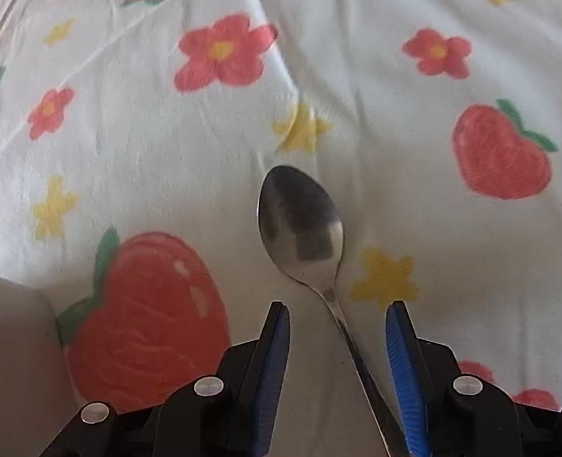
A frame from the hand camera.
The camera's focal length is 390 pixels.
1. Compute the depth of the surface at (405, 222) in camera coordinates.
About 14.2 centimeters
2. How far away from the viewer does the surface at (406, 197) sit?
About 14.5 centimeters
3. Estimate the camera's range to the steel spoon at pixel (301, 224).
About 14.6 centimeters
